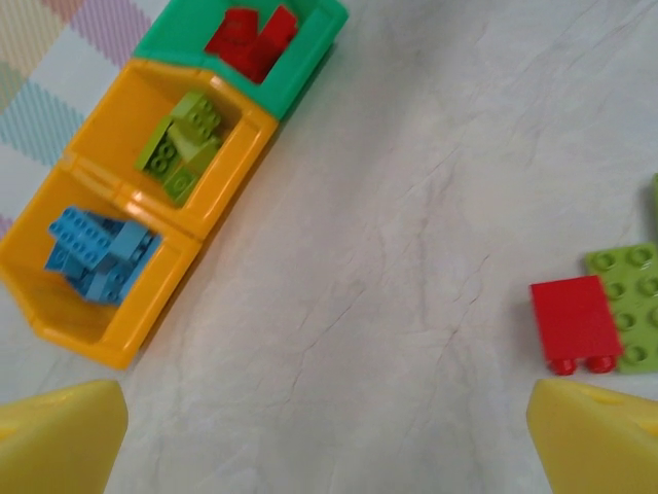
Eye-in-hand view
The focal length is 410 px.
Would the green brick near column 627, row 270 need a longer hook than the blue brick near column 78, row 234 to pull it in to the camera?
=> No.
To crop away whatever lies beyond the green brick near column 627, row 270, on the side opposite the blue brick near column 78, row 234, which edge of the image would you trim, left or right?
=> Right.
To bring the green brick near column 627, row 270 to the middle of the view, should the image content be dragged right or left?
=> Left.
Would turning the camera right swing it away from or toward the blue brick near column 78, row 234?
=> Away from.
